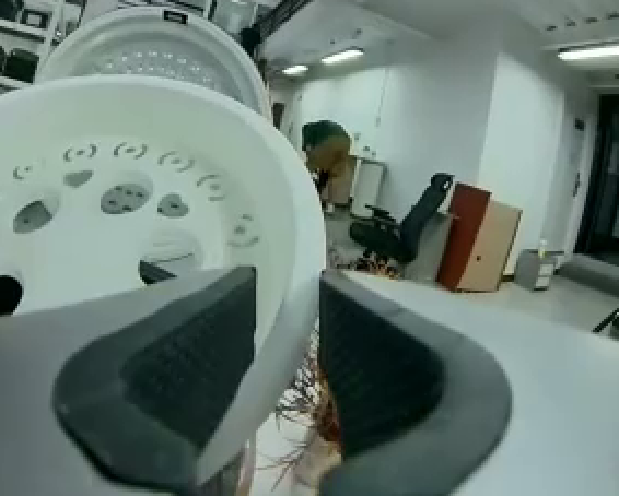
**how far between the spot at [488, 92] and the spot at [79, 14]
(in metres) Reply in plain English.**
Straight-line distance, the spot at [488, 92] to the spot at [79, 14]: 3.88 metres.

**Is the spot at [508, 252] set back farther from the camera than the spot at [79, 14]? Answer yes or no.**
Yes

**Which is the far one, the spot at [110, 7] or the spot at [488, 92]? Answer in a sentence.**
In this photo, of the spot at [110, 7] and the spot at [488, 92], the more distant one is the spot at [488, 92].

